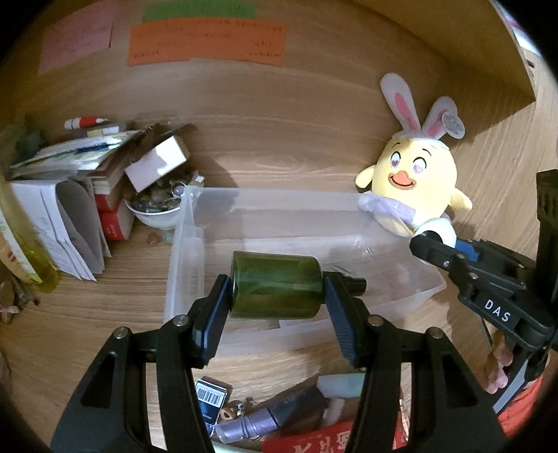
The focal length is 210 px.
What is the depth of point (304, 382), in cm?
15.6
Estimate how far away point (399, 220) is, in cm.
24.9
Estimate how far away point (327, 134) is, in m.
0.321
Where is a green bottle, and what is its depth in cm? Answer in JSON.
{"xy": [272, 286], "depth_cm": 10.7}
